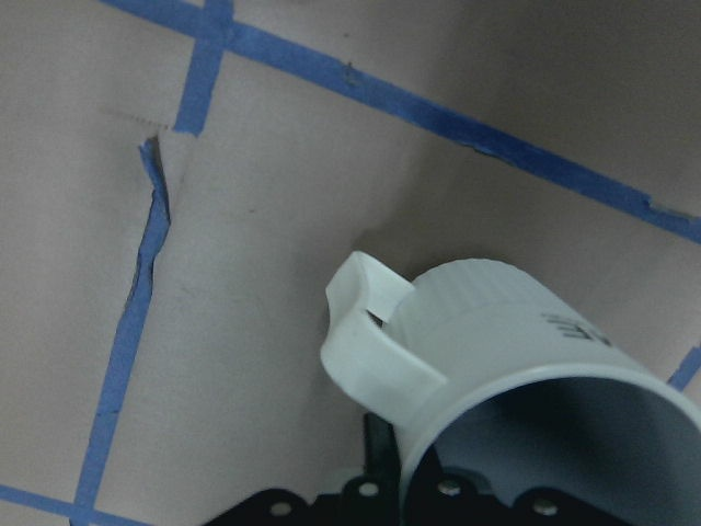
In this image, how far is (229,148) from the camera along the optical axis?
18.9cm

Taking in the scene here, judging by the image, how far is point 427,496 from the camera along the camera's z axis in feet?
0.363

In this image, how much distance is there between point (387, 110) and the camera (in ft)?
0.609

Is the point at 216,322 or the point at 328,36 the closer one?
the point at 328,36

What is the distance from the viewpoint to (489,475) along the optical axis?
194mm

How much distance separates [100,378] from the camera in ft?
0.739

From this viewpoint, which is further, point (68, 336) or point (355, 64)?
point (68, 336)

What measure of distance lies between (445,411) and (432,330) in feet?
0.119

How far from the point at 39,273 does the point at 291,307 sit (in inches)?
4.03

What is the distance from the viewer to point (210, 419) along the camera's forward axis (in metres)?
0.236

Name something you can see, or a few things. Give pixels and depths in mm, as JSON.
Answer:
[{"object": "cup", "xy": [515, 351], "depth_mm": 131}]

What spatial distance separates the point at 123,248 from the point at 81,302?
0.105ft

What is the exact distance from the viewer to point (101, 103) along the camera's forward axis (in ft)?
0.595

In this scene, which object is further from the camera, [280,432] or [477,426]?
[280,432]

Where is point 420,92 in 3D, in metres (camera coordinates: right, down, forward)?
(0.024, -0.062, 0.184)

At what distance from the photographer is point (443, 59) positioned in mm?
180

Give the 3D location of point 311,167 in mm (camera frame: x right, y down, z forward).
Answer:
(-16, -37, 193)

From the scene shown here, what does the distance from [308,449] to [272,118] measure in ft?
0.508
